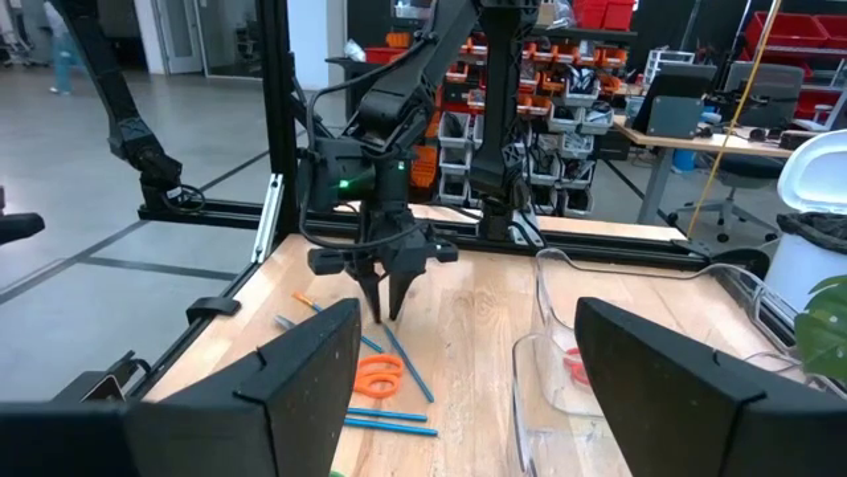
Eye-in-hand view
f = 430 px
Determine the lateral and vertical displacement of the end effector required to align it with the orange-handled scissors seen at (377, 375) in the end effector's frame. No need to be exact.

Left by 62 mm and down by 239 mm

Tool tip moves 700 mm along its heading. Still short of the orange-handled scissors seen at (377, 375) afterwards? (yes/no)

No

